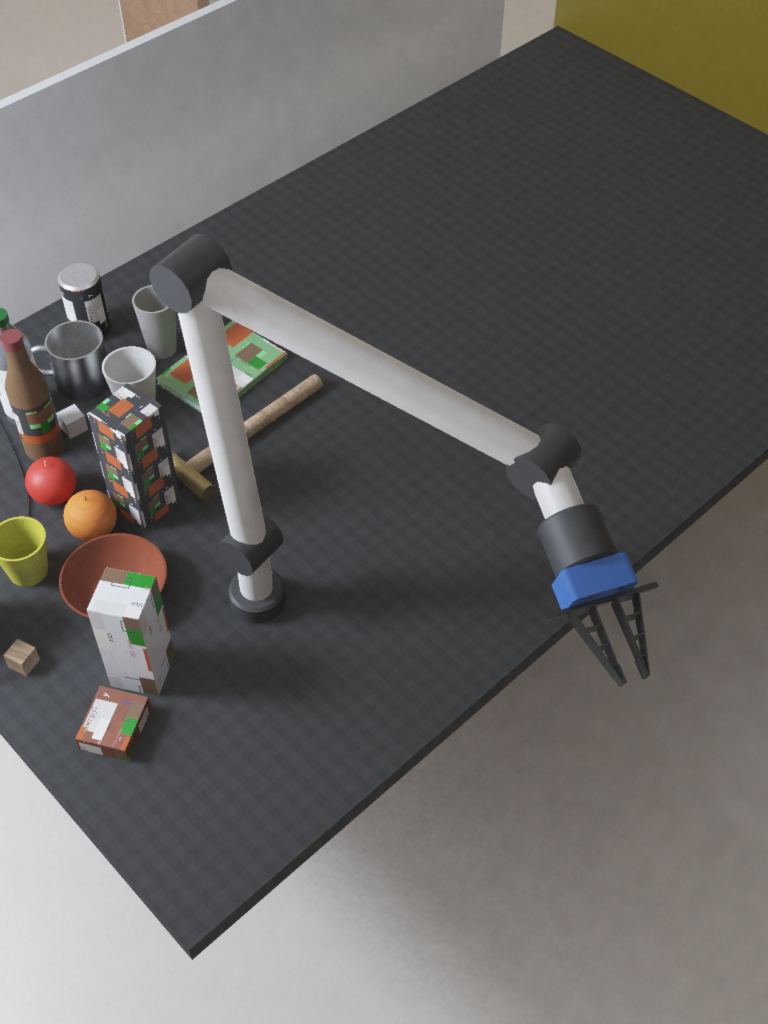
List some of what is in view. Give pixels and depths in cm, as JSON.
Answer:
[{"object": "bottle", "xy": [30, 400], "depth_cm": 180.5}, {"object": "box", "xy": [131, 630], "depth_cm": 153.1}]

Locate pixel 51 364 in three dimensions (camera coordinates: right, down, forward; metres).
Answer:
(-0.519, -0.230, 1.947)

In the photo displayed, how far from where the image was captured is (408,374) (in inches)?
52.61

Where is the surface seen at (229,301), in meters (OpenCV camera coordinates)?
(-0.161, -0.219, 1.300)

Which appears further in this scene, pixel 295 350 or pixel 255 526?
pixel 255 526

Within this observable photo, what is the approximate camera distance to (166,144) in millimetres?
2338

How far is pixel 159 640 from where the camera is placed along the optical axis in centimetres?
160.8

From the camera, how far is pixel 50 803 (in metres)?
2.221

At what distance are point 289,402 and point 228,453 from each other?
1.599ft

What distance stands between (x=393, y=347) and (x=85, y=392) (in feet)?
1.651

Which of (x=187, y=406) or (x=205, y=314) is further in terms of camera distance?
(x=187, y=406)

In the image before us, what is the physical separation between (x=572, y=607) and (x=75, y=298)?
1.058 m

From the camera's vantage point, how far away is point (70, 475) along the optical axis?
1823 mm

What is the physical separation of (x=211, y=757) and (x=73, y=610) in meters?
0.309

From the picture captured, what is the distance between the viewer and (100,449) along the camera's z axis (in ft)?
5.701

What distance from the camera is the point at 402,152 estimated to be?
240.4 cm

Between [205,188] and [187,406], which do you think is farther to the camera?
[205,188]

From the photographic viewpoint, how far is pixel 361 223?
2268 mm
